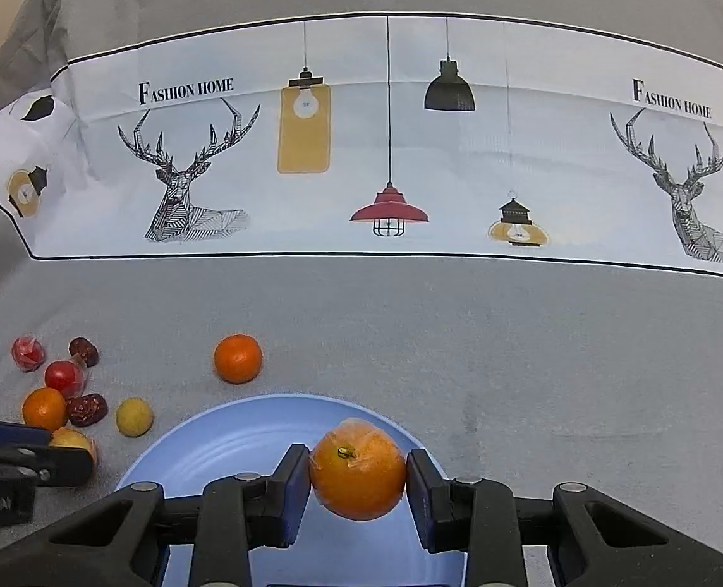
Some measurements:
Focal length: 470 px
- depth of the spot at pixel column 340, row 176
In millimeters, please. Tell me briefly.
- Depth: 525 millimeters.
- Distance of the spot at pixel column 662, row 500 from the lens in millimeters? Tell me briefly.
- Roughly 234 millimeters.
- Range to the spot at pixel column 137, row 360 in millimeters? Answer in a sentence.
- That's 356 millimeters.
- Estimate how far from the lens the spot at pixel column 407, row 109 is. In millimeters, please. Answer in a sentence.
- The spot at pixel column 407, row 109 sits about 516 millimeters away.
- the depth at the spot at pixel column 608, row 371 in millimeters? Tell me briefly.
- 326 millimeters from the camera.
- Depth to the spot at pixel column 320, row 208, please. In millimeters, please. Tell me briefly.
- Around 514 millimeters.
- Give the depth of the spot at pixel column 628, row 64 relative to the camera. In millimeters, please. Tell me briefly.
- Roughly 474 millimeters from the viewpoint.
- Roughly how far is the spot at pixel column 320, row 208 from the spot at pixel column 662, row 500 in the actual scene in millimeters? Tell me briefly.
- Approximately 426 millimeters.
